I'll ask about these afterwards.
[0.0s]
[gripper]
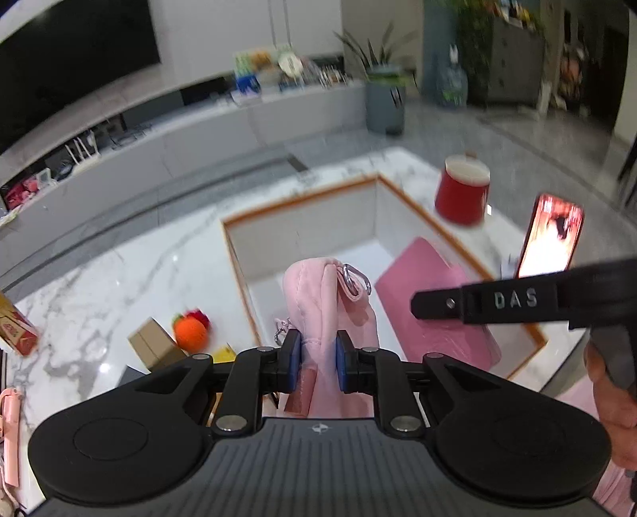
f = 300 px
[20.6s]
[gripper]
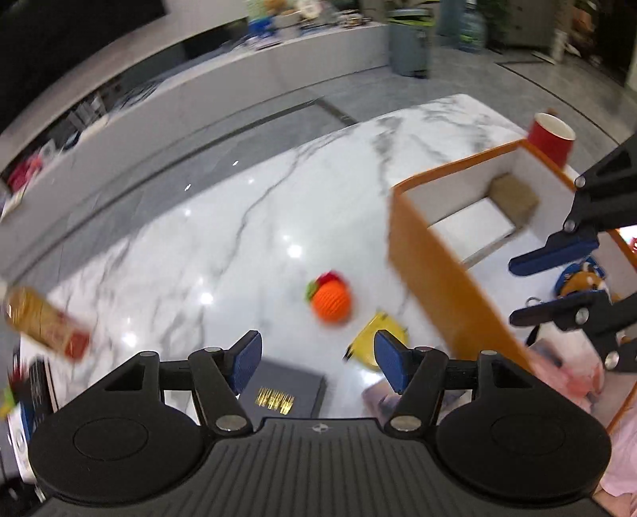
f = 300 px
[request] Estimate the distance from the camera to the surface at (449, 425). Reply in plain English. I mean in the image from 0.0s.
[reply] The scene depth at the surface at (449, 425) is 5.6 centimeters.
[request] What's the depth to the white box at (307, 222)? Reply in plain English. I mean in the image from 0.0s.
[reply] The depth of the white box at (307, 222) is 34.6 centimeters.
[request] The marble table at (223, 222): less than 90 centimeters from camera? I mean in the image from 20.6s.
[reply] Yep
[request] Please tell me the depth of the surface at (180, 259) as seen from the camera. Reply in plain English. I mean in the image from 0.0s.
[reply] The surface at (180, 259) lies at roughly 42.0 centimeters from the camera.
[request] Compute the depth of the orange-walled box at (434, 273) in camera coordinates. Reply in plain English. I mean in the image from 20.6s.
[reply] The camera is separated from the orange-walled box at (434, 273) by 23.8 centimeters.
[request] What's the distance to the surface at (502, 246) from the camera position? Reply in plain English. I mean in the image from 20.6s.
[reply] The surface at (502, 246) has a depth from the camera of 32.3 centimeters.
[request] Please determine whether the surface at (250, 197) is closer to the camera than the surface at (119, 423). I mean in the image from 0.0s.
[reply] Nope
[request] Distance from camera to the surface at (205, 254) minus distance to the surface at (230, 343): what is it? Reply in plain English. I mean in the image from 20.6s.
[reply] Relative to the camera, the surface at (205, 254) is deeper than the surface at (230, 343) by 6.9 centimeters.
